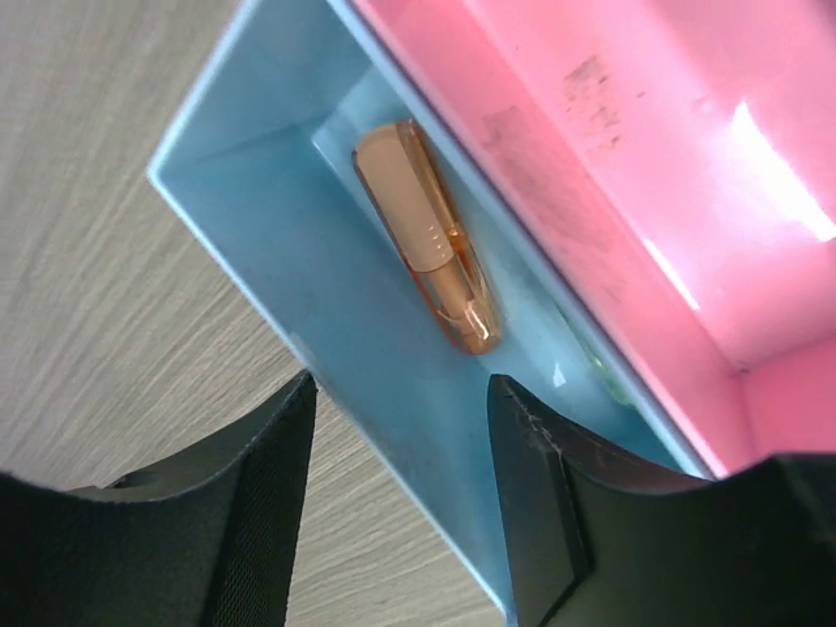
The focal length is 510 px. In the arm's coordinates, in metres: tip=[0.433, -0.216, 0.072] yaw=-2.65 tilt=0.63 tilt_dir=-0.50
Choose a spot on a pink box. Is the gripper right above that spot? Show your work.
Pink box: at (655, 136)
Going straight down, the gripper lands at: (452, 327)
Offset right in the image ≈ 0.059 m
Offset up in the image ≈ 0.066 m
Image right, in the arm's axes = (cos(yaw), sin(yaw)) = (cos(-2.65), sin(-2.65)) = (-0.882, -0.472)
Image up, in the arm's axes = (-sin(yaw), cos(yaw)) = (0.472, -0.882)
Move = offset right * image right + offset up * image up = 0.059 * (-0.882, -0.472) + 0.066 * (0.472, -0.882) = (-0.021, -0.086) m
Target = tip + move = (0.433, -0.216) + (-0.021, -0.086) = (0.412, -0.302) m
Length of the move = sqrt((-0.021)^2 + (-0.086)^2) = 0.089 m
Lined up (within 0.02 m)? 0.089 >= 0.02, so no
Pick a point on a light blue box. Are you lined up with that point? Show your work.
Light blue box: at (251, 163)
Going straight down, the gripper lands at: (452, 327)
Offset right in the image ≈ -0.061 m
Offset up in the image ≈ 0.058 m
Image right, in the arm's axes = (cos(yaw), sin(yaw)) = (cos(-2.65), sin(-2.65)) = (-0.882, -0.472)
Image up, in the arm's axes = (-sin(yaw), cos(yaw)) = (0.472, -0.882)
Move = offset right * image right + offset up * image up = -0.061 * (-0.882, -0.472) + 0.058 * (0.472, -0.882) = (0.081, -0.022) m
Target = tip + move = (0.433, -0.216) + (0.081, -0.022) = (0.514, -0.238) m
Length of the move = sqrt(0.081^2 + (-0.022)^2) = 0.084 m
Lined up (within 0.02 m)? 0.084 >= 0.02, so no
